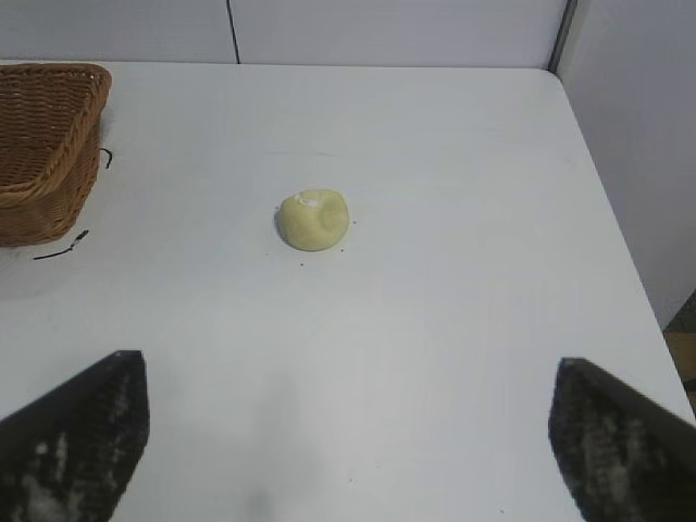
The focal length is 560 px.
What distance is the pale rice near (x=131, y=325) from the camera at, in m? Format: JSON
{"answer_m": null}
Do you have the basket in sight? Format: JSON
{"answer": true}
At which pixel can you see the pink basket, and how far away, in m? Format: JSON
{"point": null, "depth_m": null}
